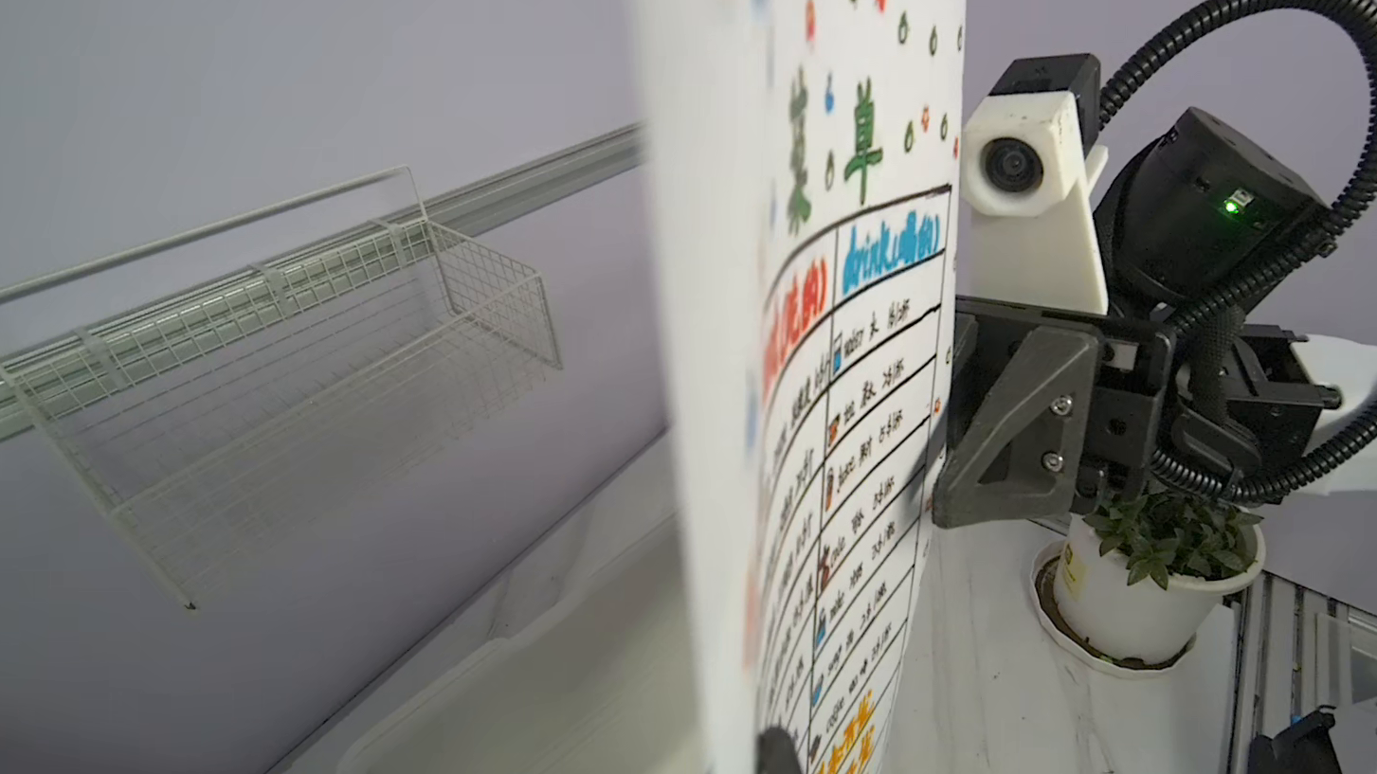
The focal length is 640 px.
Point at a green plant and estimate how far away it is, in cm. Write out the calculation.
Location: (1171, 532)
Edges: (1099, 549), (1244, 526)
Size in the image = √((1244 − 1099)² + (549 − 526)²) = 147 px
Actual size ≈ 13.0 cm
Distance = focal length × actual size / size in the image = 640 × 13.0 / 147 = 56.6 cm
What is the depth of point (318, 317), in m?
0.489
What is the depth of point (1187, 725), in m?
0.612
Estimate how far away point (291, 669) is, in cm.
58.7
